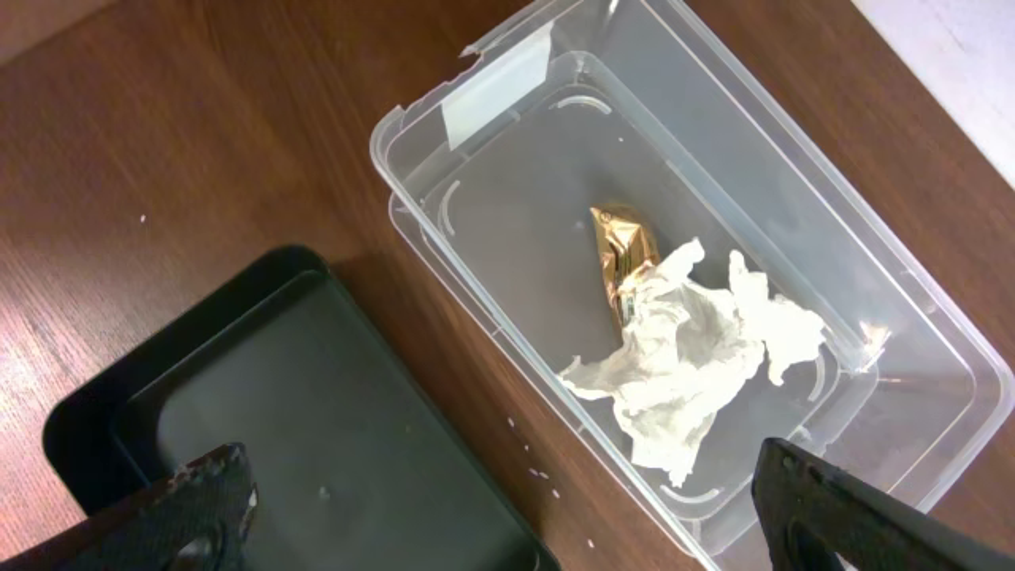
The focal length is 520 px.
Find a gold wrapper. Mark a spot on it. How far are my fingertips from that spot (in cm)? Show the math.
Where the fingertips would meet: at (504, 469), depth: about 9.5 cm
Gold wrapper: at (625, 240), depth: about 33.3 cm
Ahead = object depth - fingertip depth = 33.3 - 9.5 = 23.8 cm
Right of the fingertips: about 7.6 cm
Down from the fingertips: about -6.4 cm
Distance = sqrt(ahead^2 + right^2 + down^2) = sqrt(23.8^2 + 7.6^2 + (-6.4)^2) = 25.8 cm
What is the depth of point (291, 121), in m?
0.36
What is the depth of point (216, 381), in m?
0.33
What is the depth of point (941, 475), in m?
0.25
